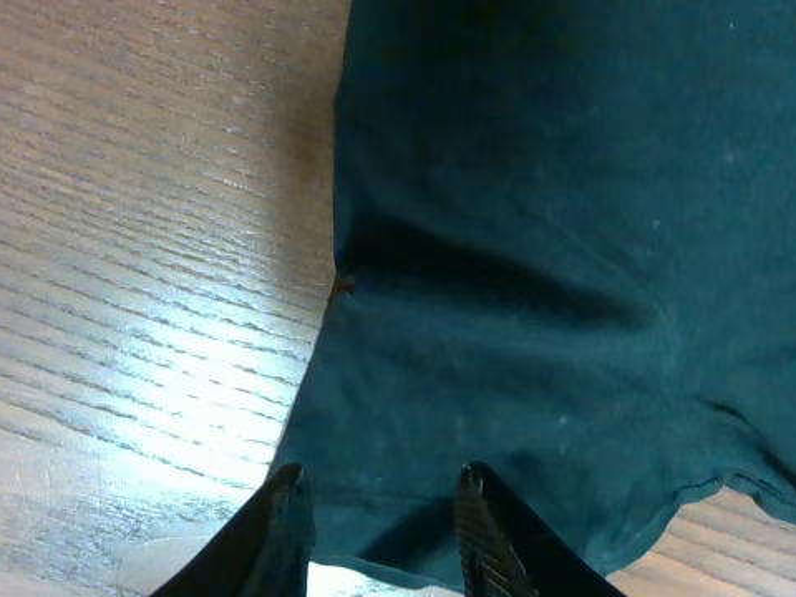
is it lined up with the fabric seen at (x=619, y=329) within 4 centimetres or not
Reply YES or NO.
NO
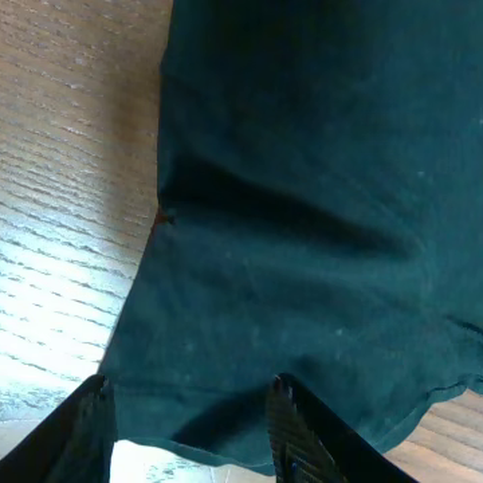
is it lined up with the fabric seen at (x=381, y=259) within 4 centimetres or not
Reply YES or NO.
NO
